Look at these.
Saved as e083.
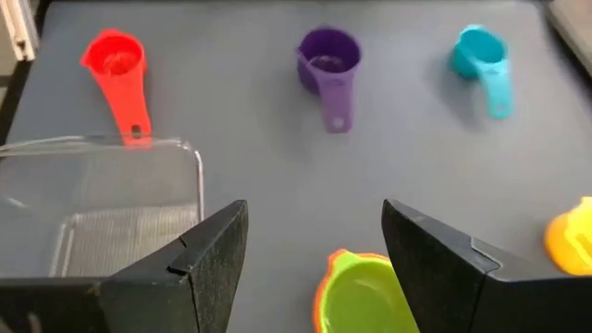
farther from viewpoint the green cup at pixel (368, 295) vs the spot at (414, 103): The spot at (414, 103)
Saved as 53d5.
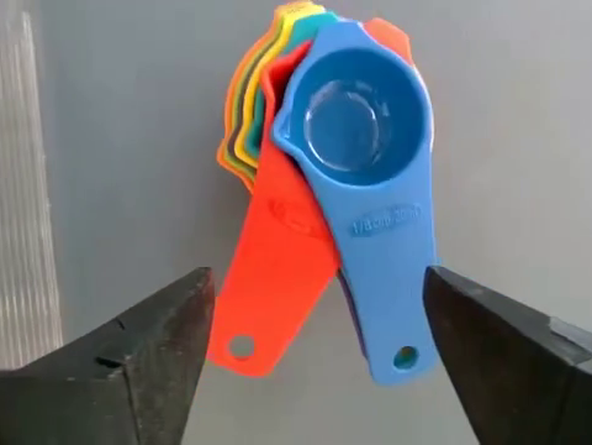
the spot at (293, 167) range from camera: 14.0 cm
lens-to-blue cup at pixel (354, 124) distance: 15.5 cm
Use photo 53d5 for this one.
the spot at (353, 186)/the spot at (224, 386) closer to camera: The spot at (353, 186)
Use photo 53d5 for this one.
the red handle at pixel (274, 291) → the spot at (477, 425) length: 7.9 cm
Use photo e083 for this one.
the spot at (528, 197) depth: 33.1 cm
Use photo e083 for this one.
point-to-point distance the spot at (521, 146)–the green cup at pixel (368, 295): 27.1 cm
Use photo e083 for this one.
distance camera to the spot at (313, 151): 33.7 cm
